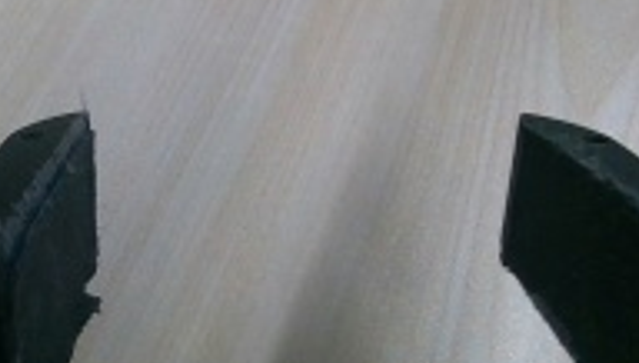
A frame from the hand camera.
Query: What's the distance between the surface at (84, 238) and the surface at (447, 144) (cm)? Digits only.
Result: 9.4
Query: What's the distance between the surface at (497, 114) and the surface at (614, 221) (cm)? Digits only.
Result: 9.0
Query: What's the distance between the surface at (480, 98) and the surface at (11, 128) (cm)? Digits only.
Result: 10.7
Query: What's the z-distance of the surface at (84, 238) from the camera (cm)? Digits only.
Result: 9.4
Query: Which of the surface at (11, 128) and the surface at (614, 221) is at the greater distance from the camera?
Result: surface at (11, 128)
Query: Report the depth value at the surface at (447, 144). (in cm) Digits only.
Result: 16.5
